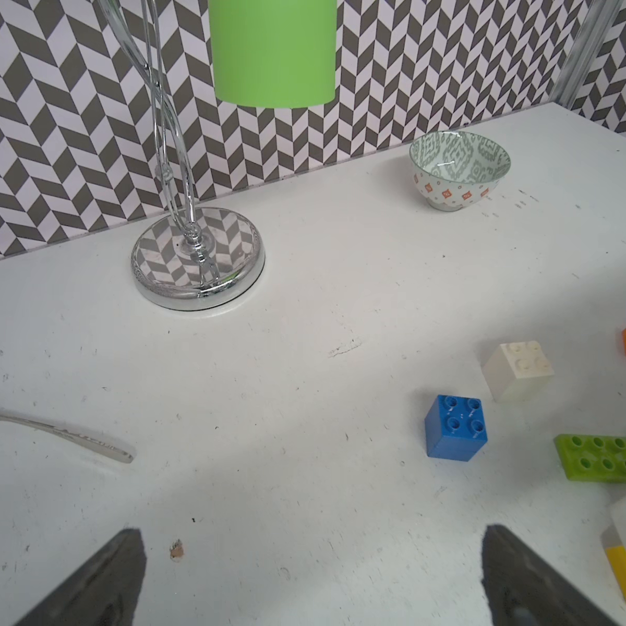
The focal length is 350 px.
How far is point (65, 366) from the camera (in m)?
0.317
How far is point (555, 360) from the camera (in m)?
0.318
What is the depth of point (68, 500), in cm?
25.2
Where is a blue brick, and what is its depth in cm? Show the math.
Location: (453, 422)
Edge pixels: (453, 459), (458, 396)
Span in pixels = √((458 - 453)² + (459 - 396)²) = 63 px
True span ≈ 4.4 cm
Depth = focal length × true span / span in pixels = 350 × 4.4 / 63 = 24.4 cm
